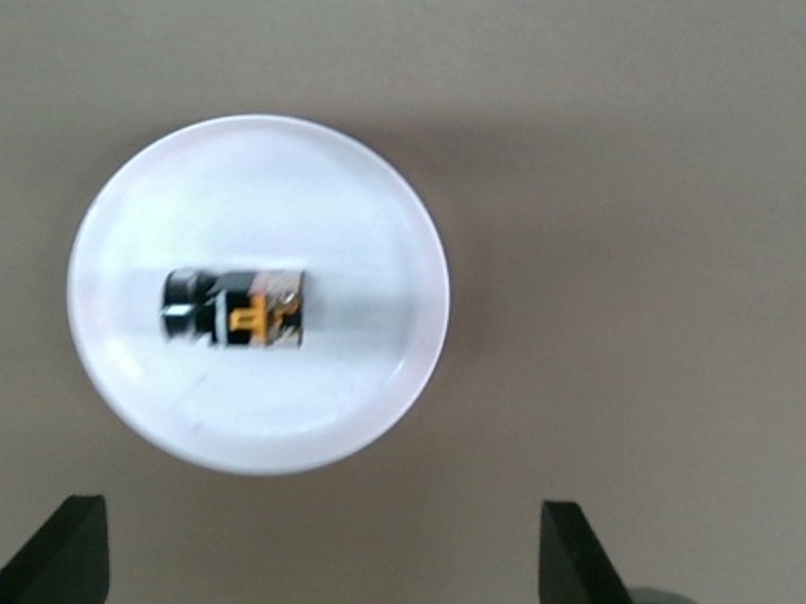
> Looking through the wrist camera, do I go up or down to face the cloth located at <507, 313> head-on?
not in view
